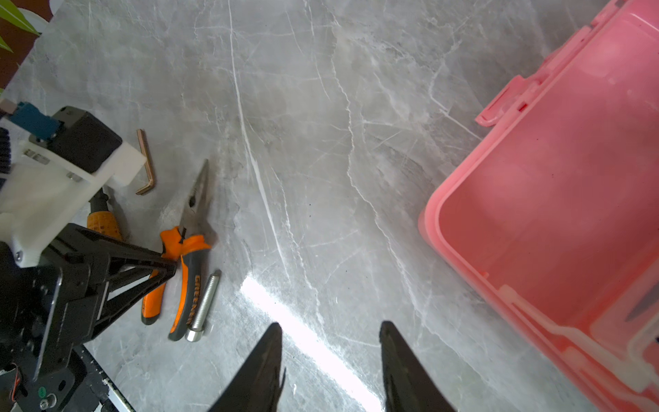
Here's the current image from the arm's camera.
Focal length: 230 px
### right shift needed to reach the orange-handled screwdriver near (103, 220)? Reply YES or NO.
NO.

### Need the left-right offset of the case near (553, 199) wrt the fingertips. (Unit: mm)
From here, 188 millimetres to the right.

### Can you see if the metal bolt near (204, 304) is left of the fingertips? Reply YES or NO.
YES.

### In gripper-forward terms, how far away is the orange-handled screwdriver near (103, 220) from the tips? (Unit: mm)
Still 153 millimetres.

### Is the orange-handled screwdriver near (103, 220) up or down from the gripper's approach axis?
Shift down.

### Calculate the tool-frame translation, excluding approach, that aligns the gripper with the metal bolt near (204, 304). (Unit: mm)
Go 123 millimetres to the left and 101 millimetres down.

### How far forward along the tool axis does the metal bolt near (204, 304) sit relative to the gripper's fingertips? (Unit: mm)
Around 106 millimetres to go.

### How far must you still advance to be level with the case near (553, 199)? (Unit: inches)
About 4.3 inches, forward only.

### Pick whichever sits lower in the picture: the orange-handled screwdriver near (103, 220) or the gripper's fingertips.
The gripper's fingertips are lower in the picture.

